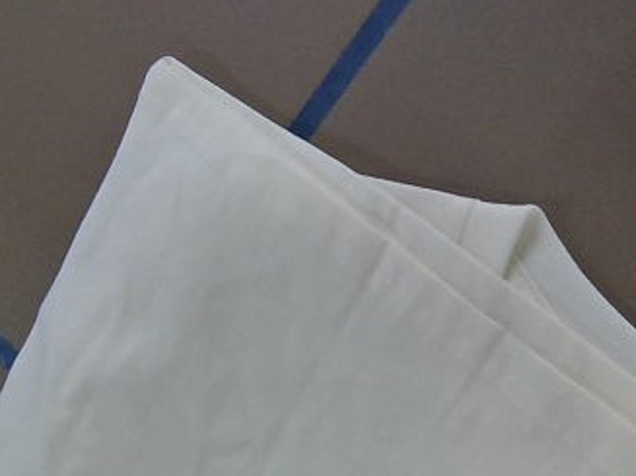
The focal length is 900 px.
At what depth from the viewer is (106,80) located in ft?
1.297

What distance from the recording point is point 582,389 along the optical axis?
300 mm

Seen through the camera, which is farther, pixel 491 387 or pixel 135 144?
pixel 135 144

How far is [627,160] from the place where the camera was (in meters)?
0.304

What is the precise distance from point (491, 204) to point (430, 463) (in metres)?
0.096

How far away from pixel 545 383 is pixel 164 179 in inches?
6.76

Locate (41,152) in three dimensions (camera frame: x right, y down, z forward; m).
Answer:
(-0.116, -0.036, 0.406)

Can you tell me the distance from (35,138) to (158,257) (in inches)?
3.27

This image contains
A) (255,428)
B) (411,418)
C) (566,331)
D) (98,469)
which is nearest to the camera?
(566,331)

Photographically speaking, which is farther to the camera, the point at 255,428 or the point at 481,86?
the point at 255,428

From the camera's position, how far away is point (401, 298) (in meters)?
0.330

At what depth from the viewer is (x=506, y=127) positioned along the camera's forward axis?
1.056 ft

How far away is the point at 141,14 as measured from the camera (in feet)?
1.284

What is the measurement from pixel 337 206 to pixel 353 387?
0.225ft

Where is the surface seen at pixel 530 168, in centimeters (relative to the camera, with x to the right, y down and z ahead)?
(7.5, -2.5, 31.7)

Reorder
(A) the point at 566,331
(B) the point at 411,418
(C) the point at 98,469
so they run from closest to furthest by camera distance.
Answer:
(A) the point at 566,331, (B) the point at 411,418, (C) the point at 98,469

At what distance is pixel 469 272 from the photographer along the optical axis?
12.52 inches

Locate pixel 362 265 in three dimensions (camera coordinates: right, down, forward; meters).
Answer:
(0.017, 0.010, 0.338)

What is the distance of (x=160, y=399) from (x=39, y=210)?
100mm

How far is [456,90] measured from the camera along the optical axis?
33.1 centimetres

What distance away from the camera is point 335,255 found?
34.3 cm

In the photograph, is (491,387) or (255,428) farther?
(255,428)

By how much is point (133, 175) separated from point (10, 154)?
66mm
